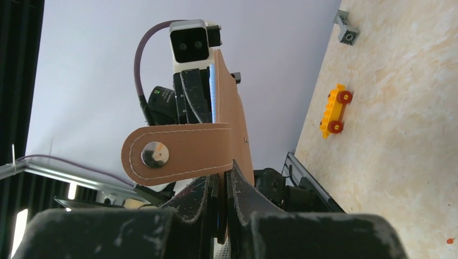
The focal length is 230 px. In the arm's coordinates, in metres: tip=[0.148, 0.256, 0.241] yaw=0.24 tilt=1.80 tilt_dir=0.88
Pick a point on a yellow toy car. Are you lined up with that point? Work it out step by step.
Yellow toy car: at (339, 97)
Where the gripper would land if lowered straight down: right of the picture
Offset right in the picture: about 0.180 m (as if seen from straight overhead; perspective puts the point's pixel left of the landing spot)
Offset up in the picture: about 0.323 m
Picture right, in the arm's axes = (cos(yaw), sin(yaw)) = (cos(0.24), sin(0.24)) = (0.971, 0.238)
Picture up, in the arm's axes = (-sin(yaw), cos(yaw)) = (-0.238, 0.971)
Move = offset right * picture right + offset up * picture up = 0.180 * (0.971, 0.238) + 0.323 * (-0.238, 0.971) = (0.098, 0.356) m
Goal = tip + move = (0.148, 0.256) + (0.098, 0.356) = (0.246, 0.612) m
Length of the move = sqrt(0.098^2 + 0.356^2) = 0.369 m
Lined up (within 0.02 m)? 0.369 >= 0.02, so no
